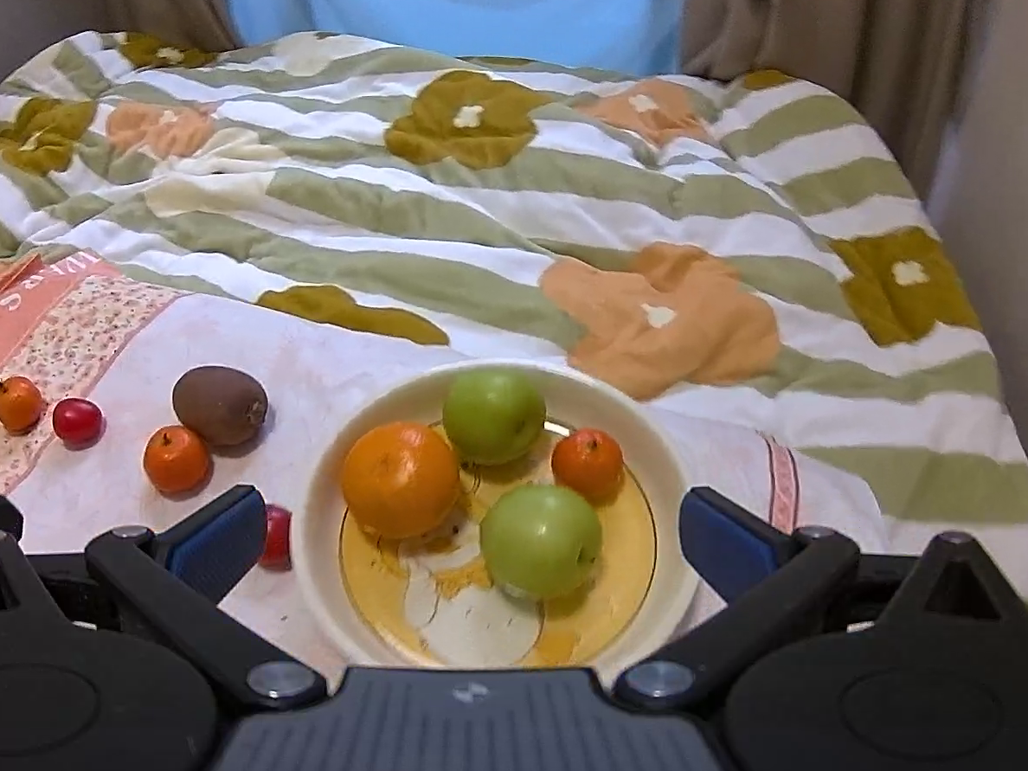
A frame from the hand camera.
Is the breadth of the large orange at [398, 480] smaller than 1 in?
nope
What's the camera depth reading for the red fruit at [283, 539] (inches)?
12.2 in
